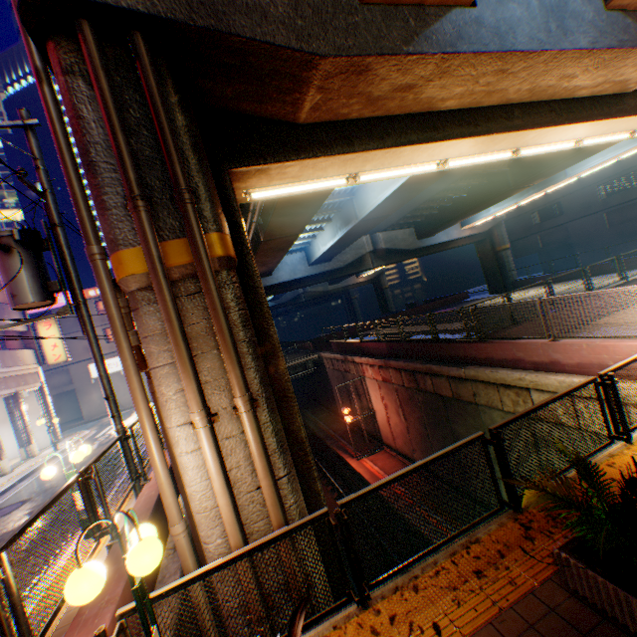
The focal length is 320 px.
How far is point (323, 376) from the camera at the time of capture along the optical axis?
1203 inches

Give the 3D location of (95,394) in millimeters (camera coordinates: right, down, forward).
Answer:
(-22691, 7732, 32344)

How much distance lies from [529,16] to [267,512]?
29.9 ft

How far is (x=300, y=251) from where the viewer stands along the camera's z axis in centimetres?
2698

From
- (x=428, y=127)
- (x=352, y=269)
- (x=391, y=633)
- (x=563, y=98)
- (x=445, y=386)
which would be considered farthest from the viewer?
(x=352, y=269)

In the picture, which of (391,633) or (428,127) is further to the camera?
(428,127)

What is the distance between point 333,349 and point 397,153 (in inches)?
805

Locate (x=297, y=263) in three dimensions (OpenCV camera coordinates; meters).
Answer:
(-1.81, -4.66, 26.89)

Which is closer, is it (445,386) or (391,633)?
(391,633)

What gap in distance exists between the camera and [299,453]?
5.30 metres

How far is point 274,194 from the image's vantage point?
648 cm

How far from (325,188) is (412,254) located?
2654 cm

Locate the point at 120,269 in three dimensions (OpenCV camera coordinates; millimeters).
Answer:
(-2462, -614, 3969)

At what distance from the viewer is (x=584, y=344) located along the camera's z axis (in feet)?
26.0

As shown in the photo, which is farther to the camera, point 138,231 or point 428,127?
point 428,127

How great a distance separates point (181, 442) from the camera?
4098 mm

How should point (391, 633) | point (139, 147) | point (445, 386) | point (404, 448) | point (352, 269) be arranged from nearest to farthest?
point (391, 633) < point (139, 147) < point (445, 386) < point (404, 448) < point (352, 269)

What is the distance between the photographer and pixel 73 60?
3.92 m

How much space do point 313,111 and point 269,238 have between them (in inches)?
405

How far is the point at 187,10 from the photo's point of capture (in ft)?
12.6

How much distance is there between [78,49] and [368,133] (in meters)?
4.50

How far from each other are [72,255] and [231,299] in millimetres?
5493

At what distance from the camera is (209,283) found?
3.96 metres
